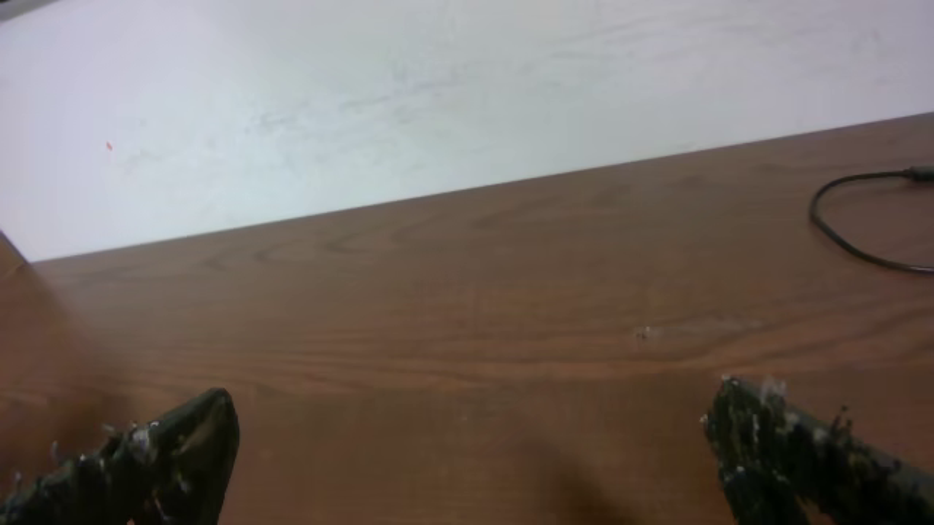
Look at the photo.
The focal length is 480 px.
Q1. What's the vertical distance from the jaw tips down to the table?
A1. The drop is 17.0 centimetres.

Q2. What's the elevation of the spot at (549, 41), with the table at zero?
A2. It's 15.8 centimetres up.

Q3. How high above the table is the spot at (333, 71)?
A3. Its height is 18.5 centimetres.

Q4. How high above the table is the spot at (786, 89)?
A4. It's 5.4 centimetres up.

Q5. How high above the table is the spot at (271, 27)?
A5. Its height is 25.1 centimetres.

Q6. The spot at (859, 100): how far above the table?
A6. Its height is 2.6 centimetres.

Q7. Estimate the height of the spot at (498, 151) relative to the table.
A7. It's 4.4 centimetres up.

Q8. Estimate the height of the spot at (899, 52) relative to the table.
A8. It's 6.8 centimetres up.

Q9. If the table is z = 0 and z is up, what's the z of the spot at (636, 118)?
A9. Its height is 5.3 centimetres.

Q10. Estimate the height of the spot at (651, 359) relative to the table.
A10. Its height is 0.0 centimetres.

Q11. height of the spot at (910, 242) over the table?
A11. Its height is 0.0 centimetres.

